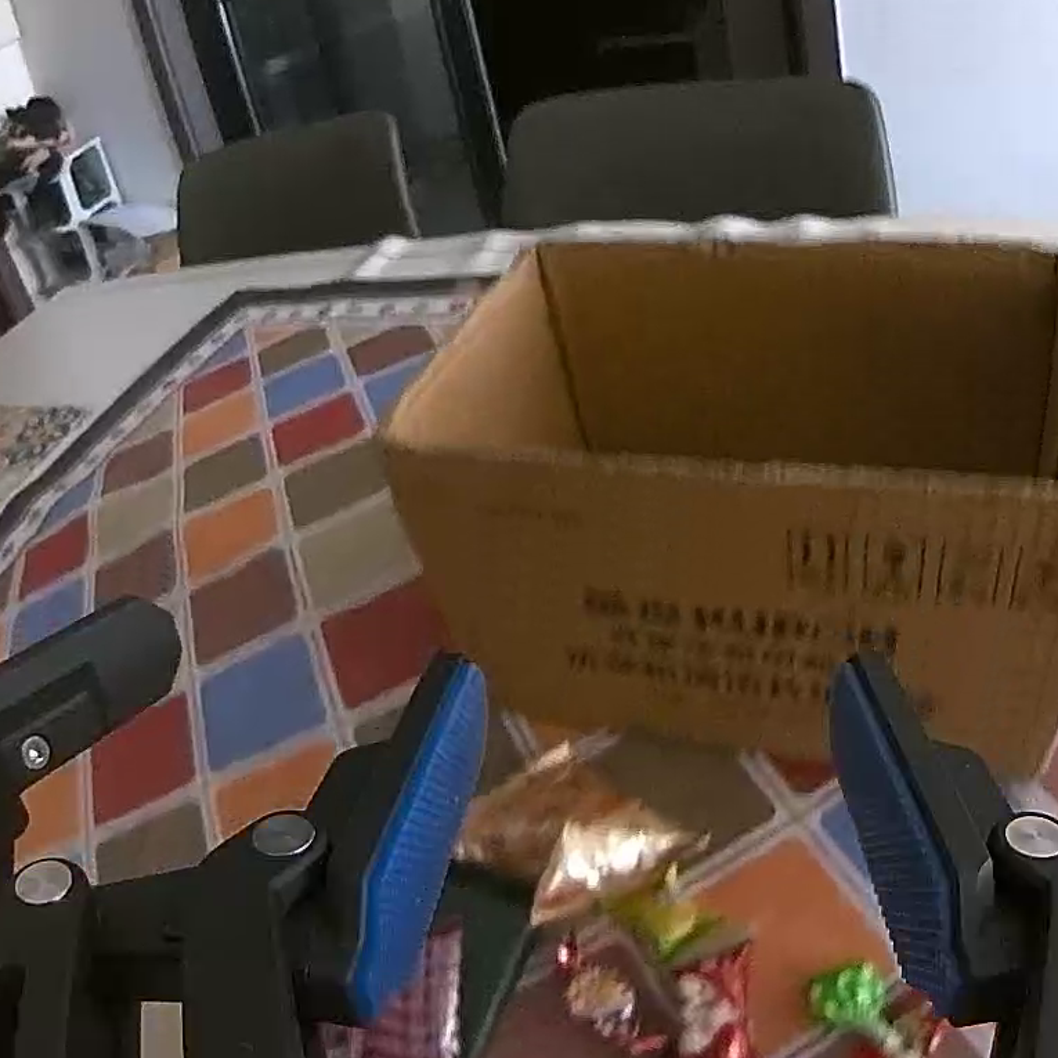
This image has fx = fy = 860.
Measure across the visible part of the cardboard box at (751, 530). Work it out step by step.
Real size ≈ 19.9 cm
Edges: (736, 746), (773, 244)
Size in pixels = √((773 - 736)² + (746 - 244)²) = 503 px
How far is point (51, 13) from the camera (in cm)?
159.9
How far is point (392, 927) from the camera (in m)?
0.072
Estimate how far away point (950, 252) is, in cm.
31.4
